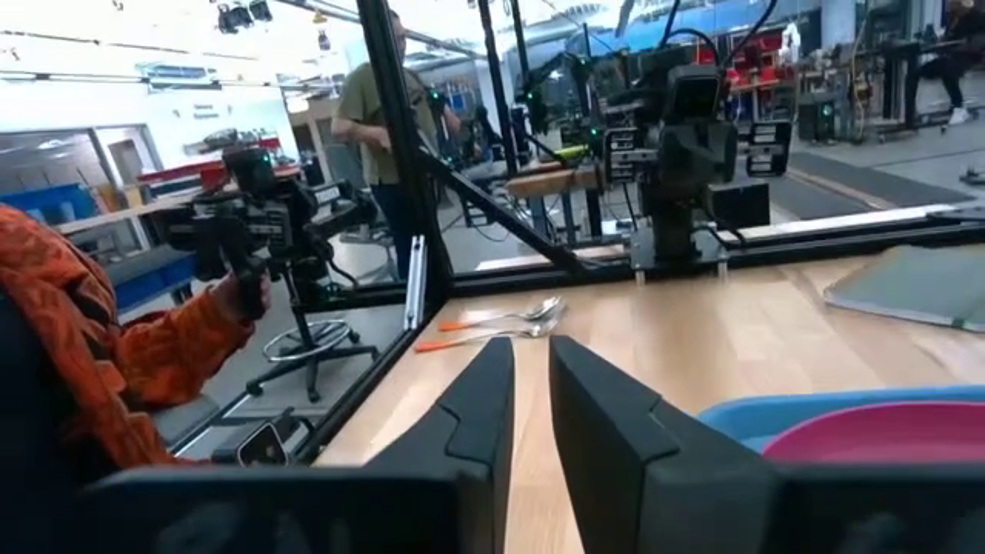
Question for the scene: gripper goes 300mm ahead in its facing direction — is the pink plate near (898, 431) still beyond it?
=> No.
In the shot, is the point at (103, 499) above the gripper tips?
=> No.
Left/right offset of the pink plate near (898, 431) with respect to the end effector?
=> Right: 237mm.
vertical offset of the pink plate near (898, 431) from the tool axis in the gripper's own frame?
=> Down: 138mm.
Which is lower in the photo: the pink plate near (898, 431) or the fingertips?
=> The pink plate near (898, 431).
